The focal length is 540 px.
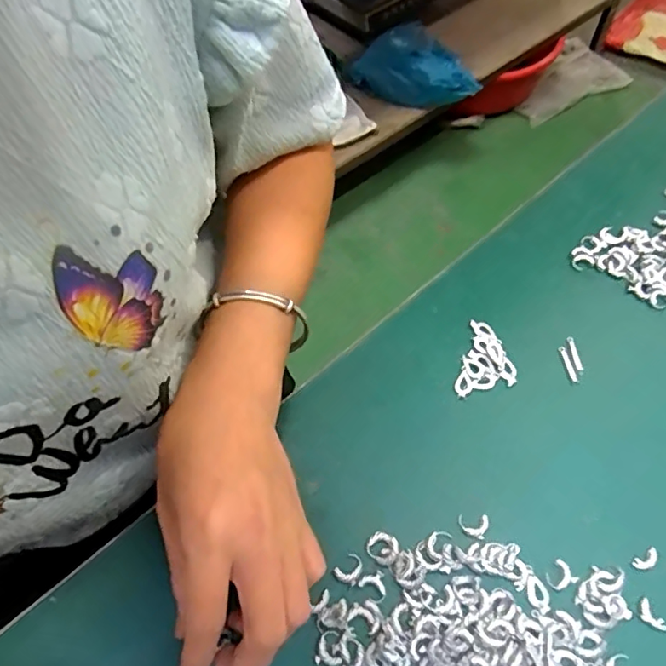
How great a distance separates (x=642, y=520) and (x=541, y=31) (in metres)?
1.606

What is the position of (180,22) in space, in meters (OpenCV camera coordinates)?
(-0.062, -0.126, 0.218)

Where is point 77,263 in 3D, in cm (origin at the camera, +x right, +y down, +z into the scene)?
(-8.9, -2.4, 18.7)

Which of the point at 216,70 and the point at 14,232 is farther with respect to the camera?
the point at 216,70

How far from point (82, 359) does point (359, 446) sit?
0.154 meters

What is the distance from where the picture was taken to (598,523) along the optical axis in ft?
0.905

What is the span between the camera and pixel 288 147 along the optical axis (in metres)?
0.332

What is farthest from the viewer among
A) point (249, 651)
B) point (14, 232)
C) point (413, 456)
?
point (413, 456)

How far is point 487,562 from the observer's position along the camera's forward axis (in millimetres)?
263

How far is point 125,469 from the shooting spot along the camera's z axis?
298mm

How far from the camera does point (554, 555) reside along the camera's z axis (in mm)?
267

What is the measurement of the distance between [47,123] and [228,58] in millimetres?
101

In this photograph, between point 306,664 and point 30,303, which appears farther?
point 306,664

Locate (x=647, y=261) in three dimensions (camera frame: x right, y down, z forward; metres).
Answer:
(0.208, -0.047, 0.355)

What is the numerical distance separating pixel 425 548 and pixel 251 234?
0.210 metres

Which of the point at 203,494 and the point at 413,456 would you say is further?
the point at 413,456

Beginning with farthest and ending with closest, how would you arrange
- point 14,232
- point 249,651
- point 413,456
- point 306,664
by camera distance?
point 413,456 → point 306,664 → point 249,651 → point 14,232

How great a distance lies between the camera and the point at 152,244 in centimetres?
20.5

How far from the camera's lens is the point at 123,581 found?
0.266 m

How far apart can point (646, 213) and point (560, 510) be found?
234 mm

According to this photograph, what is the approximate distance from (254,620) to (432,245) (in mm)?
1201

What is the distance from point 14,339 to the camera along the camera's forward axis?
0.605 ft

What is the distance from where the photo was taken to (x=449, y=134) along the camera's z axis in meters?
1.430
